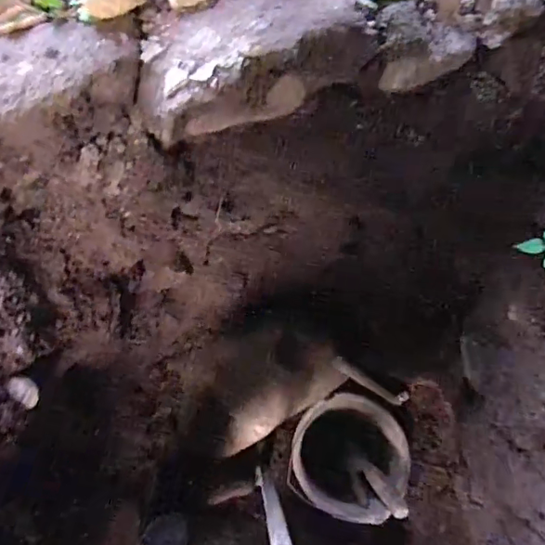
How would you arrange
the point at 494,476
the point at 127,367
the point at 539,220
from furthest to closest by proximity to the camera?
the point at 127,367 > the point at 494,476 > the point at 539,220

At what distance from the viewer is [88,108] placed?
558 millimetres

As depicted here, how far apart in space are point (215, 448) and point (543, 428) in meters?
0.70

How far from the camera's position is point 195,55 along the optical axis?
0.53 meters

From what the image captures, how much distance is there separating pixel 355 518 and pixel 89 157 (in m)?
0.92

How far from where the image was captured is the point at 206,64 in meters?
0.52

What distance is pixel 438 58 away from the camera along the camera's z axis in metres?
0.58

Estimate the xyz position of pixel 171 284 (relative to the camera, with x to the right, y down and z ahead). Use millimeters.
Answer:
(-192, 22, 972)

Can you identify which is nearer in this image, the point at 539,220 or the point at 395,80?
the point at 395,80

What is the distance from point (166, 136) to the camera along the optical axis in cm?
57.4

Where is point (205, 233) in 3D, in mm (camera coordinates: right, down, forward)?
(-118, -69, 902)

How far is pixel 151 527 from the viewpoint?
1.16m

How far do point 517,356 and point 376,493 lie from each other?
0.50 m

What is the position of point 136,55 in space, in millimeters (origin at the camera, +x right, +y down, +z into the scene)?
(-149, -239, 548)

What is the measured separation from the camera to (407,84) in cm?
58.8

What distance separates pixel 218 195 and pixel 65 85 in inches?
13.58

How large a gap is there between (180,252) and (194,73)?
433mm

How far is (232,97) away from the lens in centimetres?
56.2

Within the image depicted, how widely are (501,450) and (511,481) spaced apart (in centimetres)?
4.3

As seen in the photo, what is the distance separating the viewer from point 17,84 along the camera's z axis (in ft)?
1.69

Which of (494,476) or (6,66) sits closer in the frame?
(6,66)

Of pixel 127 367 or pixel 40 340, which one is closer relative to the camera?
pixel 40 340

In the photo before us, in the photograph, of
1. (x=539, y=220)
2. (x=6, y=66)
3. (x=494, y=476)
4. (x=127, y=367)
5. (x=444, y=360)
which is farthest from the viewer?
(x=444, y=360)
